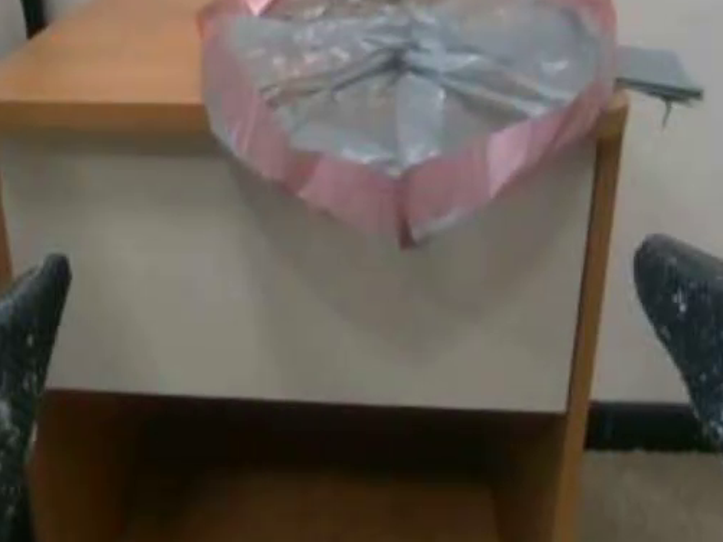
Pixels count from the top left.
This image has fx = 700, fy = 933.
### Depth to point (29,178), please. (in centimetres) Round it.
Roughly 43 centimetres

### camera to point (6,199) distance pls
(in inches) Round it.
Roughly 17 inches

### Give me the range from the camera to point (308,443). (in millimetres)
Roughly 808 millimetres

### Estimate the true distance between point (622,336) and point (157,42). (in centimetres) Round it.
Roughly 63 centimetres

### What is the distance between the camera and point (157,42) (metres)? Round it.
Roughly 0.49 metres

